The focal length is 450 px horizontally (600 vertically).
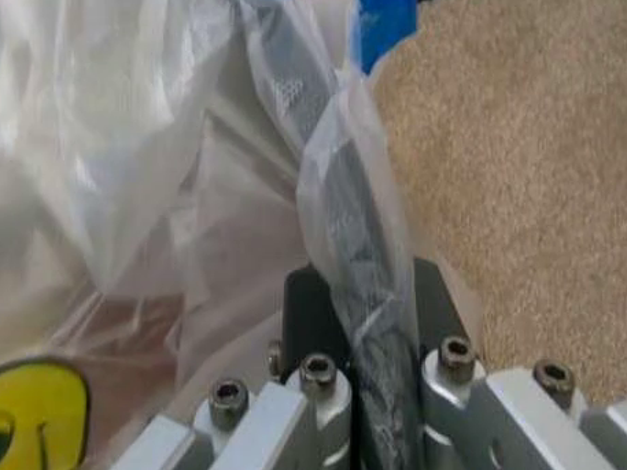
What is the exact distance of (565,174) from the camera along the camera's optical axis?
37.5 cm

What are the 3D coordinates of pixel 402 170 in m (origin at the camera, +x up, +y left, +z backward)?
(0.047, -0.086, -0.437)

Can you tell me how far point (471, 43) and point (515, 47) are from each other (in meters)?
0.04

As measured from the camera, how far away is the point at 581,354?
0.33m

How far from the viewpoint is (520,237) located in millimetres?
374

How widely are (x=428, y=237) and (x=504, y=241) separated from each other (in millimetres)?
63

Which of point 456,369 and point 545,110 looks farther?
point 545,110

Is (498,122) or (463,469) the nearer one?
(463,469)

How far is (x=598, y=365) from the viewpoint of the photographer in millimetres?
322

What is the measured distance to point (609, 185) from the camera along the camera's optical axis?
0.36m

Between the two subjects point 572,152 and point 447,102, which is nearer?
point 572,152

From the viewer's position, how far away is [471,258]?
386 millimetres

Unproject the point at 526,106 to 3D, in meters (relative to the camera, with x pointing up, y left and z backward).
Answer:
(0.087, -0.192, -0.408)

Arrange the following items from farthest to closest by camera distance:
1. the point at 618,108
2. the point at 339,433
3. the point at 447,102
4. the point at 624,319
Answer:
the point at 447,102 > the point at 618,108 > the point at 624,319 > the point at 339,433

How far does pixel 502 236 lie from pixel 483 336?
6.7 centimetres

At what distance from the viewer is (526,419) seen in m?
0.07

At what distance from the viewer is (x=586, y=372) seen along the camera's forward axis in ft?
1.06

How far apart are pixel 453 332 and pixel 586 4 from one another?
0.42 metres

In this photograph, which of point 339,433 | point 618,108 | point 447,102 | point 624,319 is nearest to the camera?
point 339,433

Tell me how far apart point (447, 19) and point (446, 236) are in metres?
0.18

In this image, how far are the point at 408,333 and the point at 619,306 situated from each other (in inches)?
12.30

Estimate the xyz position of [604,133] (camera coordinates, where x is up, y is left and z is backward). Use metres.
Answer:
(0.063, -0.241, -0.374)

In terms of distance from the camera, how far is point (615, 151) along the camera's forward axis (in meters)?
0.37
